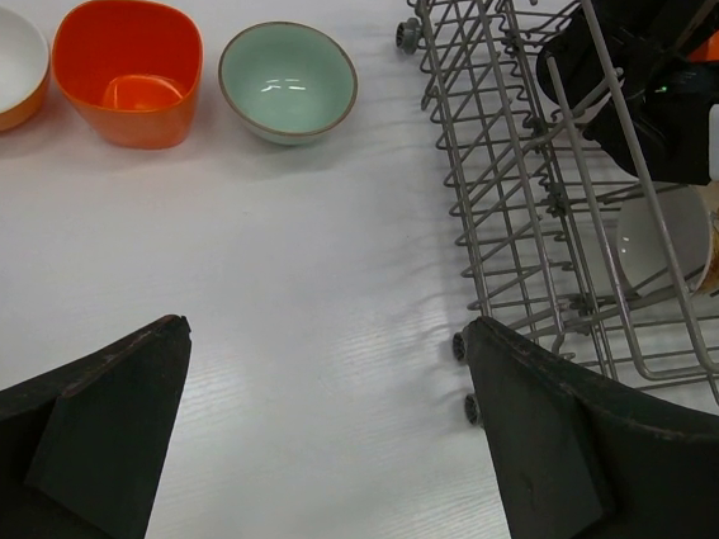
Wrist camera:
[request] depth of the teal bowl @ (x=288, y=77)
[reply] 46.2 centimeters.
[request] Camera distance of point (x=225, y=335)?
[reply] 40.1 centimeters.
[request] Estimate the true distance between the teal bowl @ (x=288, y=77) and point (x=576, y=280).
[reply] 32.7 centimeters.
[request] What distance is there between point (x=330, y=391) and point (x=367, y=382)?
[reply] 3.2 centimeters.
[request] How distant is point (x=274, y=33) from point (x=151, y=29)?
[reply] 10.5 centimeters.
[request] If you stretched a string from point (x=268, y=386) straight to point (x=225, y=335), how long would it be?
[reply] 5.4 centimeters.
